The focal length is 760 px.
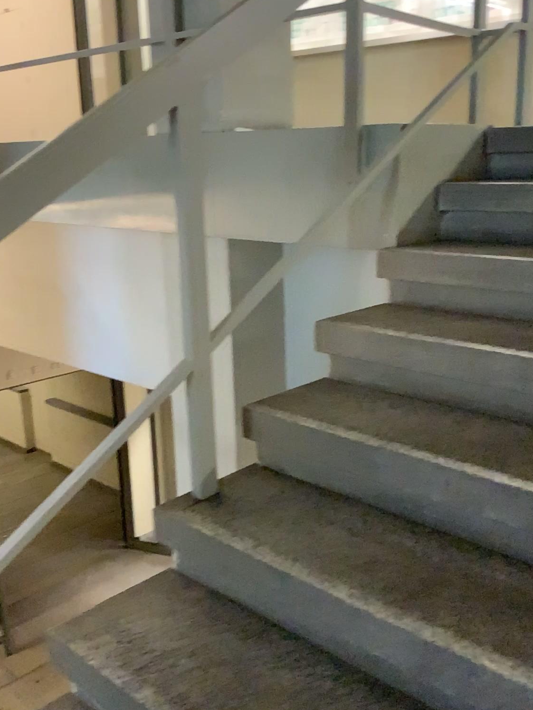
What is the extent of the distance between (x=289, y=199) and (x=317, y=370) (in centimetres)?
80

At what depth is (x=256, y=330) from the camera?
9.59 ft

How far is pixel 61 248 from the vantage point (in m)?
3.96

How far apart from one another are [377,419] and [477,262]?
1.71 ft

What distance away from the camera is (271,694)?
4.34 ft

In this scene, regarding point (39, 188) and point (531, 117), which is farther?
point (531, 117)

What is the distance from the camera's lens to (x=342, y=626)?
1333 millimetres

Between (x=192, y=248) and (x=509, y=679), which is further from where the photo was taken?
(x=192, y=248)

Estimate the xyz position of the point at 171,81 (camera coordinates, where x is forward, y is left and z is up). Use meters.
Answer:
(1.46, 0.18, 0.52)

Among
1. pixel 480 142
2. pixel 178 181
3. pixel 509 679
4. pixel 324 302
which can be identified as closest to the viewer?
pixel 509 679

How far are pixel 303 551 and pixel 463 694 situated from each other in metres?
0.40

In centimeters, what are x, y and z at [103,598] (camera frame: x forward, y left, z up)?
(168, 36, -54)

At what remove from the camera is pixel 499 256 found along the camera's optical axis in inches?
76.4

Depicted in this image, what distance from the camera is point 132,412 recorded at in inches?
63.8

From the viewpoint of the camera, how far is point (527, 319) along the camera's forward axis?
1.90 m

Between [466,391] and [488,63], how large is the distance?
1298mm

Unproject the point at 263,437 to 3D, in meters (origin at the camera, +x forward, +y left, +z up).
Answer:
(1.82, 0.01, -0.20)

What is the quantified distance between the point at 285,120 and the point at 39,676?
1.94 m

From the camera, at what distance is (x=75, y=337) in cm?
406

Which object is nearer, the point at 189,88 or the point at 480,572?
the point at 480,572

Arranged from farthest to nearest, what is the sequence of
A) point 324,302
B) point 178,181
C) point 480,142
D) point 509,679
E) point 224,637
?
point 324,302 → point 480,142 → point 178,181 → point 224,637 → point 509,679

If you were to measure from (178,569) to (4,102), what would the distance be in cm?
256

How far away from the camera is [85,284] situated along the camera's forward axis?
156 inches
